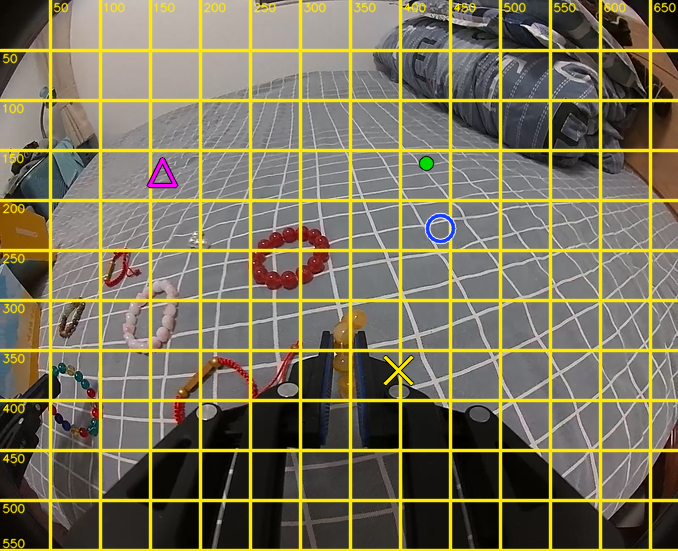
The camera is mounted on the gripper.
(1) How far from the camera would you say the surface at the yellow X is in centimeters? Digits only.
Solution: 16.3
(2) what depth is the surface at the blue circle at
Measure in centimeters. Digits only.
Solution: 24.8
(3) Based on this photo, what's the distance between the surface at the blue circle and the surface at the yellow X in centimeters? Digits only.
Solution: 15.2
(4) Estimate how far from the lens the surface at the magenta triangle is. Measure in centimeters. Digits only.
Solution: 47.5
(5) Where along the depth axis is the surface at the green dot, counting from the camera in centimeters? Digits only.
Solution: 35.3
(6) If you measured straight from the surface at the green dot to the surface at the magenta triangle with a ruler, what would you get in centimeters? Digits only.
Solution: 58.1
